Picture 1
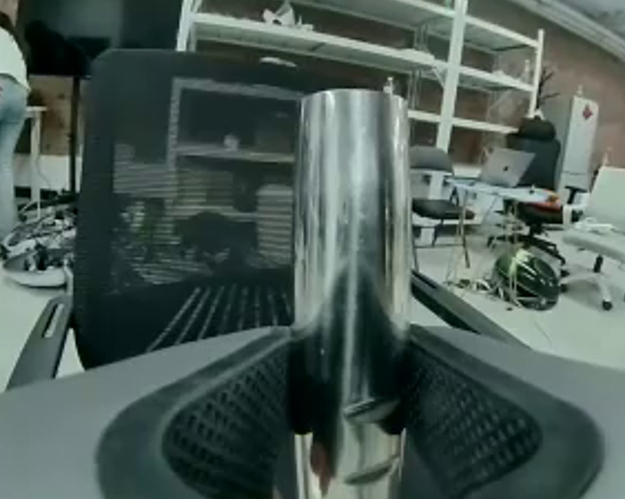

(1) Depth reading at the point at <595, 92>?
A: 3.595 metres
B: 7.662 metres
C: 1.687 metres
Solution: A
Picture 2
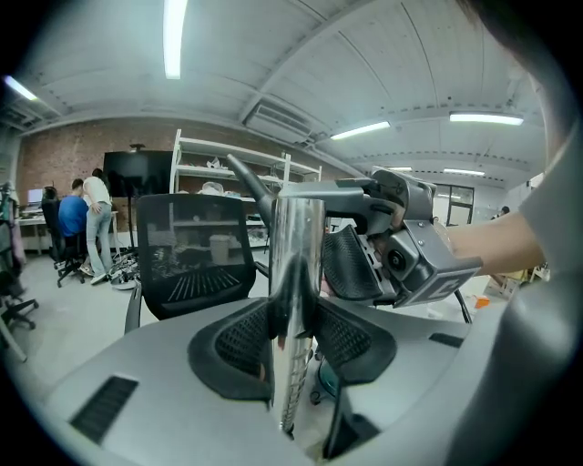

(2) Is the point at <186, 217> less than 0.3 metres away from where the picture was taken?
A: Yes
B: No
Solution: B
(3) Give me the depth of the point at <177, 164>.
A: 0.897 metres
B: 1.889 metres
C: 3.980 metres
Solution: B
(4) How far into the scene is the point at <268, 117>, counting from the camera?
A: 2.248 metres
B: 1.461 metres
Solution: A
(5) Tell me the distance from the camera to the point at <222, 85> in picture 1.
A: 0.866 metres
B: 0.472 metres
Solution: B
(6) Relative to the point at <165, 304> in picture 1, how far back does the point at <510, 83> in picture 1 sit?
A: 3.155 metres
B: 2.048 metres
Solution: B
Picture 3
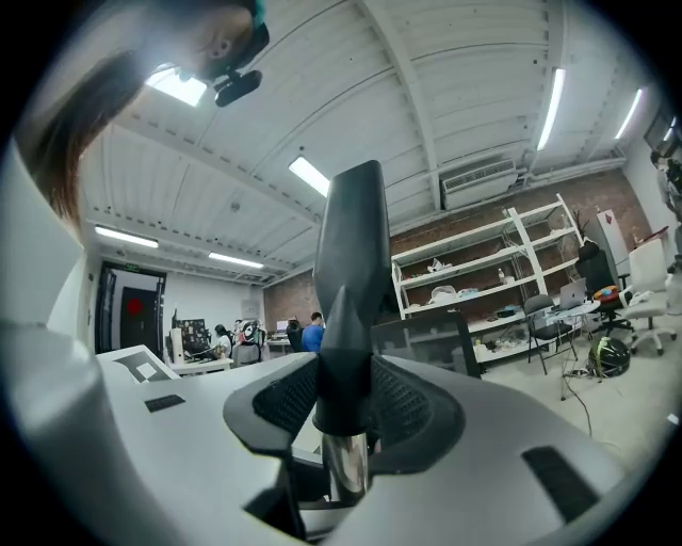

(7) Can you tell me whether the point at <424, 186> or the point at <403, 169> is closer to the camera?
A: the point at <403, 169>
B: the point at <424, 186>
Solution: A
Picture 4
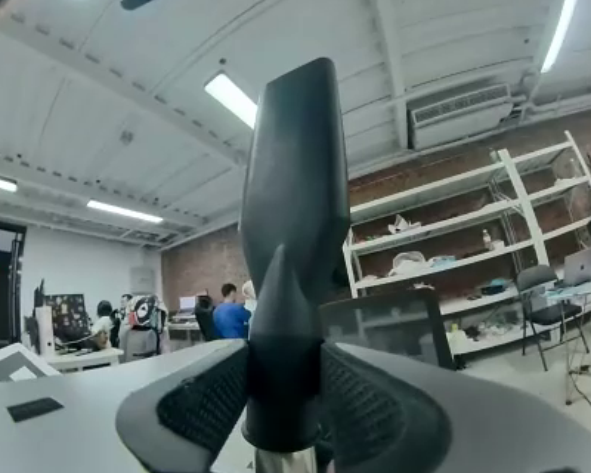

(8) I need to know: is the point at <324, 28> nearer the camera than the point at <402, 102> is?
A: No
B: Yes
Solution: B
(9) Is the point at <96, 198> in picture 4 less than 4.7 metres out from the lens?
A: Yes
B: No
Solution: A
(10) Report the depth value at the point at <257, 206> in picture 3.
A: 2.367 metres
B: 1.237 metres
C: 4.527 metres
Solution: A
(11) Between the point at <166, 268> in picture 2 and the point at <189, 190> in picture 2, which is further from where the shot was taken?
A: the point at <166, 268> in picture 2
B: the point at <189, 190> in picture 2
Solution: B
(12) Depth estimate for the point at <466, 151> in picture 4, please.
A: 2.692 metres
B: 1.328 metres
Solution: A
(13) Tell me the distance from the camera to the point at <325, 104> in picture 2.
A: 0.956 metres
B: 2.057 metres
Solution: B
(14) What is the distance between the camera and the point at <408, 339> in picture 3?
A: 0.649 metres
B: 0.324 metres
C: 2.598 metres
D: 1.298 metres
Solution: A
